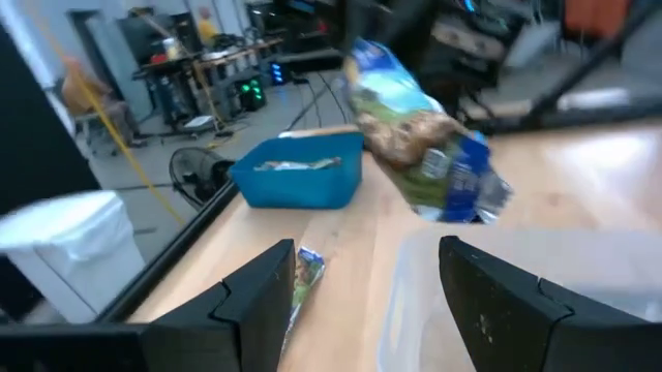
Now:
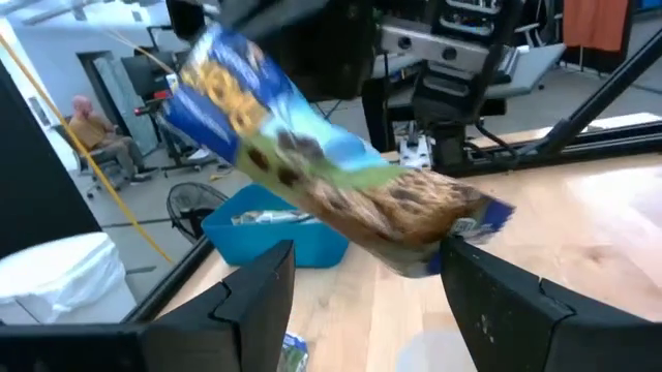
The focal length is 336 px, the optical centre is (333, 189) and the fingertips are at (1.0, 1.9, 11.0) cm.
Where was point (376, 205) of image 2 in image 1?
[391, 131]
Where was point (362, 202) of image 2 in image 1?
[383, 128]
